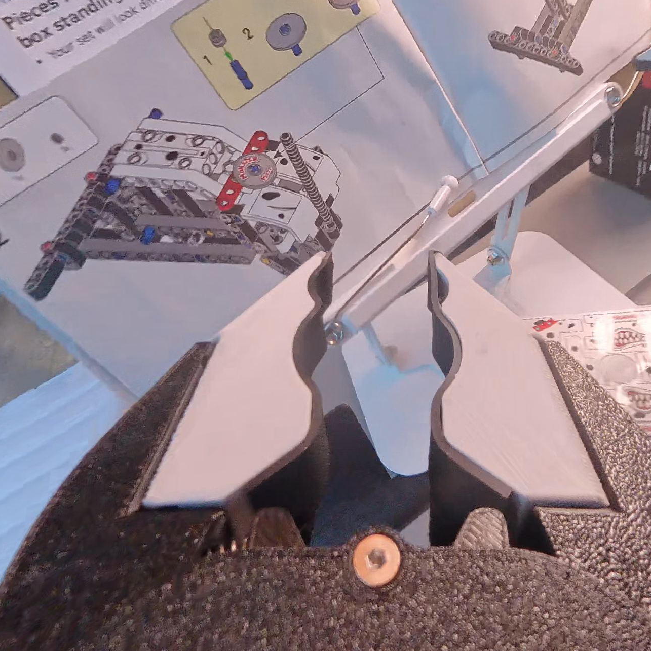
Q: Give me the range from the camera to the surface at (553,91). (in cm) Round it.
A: 18 centimeters.
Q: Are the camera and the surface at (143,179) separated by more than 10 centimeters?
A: Yes.
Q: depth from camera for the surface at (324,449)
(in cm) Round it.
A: 8 centimeters.
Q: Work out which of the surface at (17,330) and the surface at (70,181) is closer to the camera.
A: The surface at (70,181).
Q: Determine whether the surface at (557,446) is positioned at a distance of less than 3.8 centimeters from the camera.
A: No.
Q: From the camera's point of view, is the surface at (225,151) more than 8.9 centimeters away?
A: Yes.
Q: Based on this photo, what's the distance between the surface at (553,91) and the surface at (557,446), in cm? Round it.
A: 19 centimeters.
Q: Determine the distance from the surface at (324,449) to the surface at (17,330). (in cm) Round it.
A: 329 centimeters.
